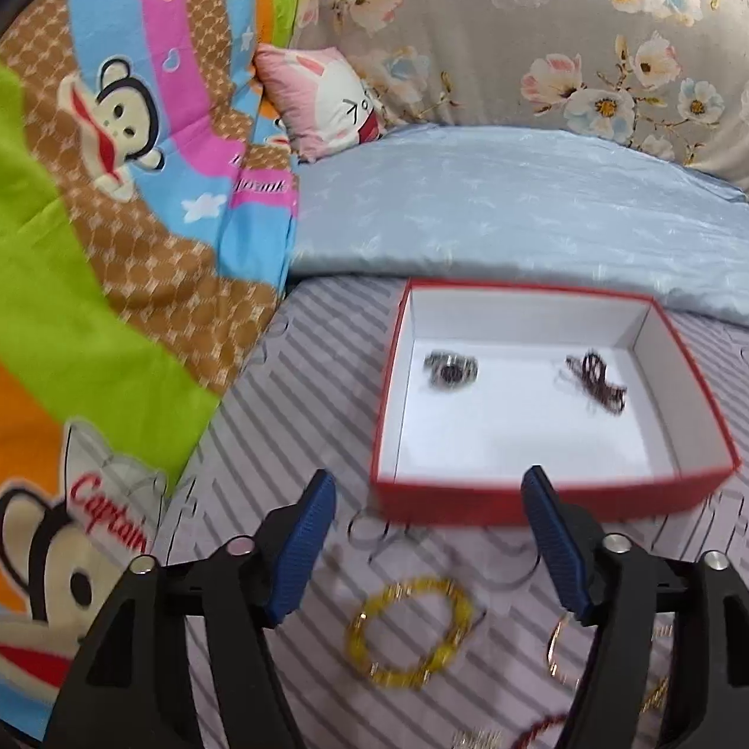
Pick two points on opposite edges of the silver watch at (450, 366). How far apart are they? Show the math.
True span: about 3.1 cm
Edge pixels: (448, 390), (452, 352)
Span in the image = sqrt((452 - 448)^2 + (390 - 352)^2) = 38 px
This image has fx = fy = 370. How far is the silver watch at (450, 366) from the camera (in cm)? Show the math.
Depth = focal length * true span / span in the image = 370 * 3.1 / 38 = 30.2 cm
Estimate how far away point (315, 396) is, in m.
0.292
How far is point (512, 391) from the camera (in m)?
0.294
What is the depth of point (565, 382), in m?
0.300
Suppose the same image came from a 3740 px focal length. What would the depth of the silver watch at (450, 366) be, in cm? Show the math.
Depth = focal length * true span / span in the image = 3740 * 3.1 / 38 = 305.1 cm
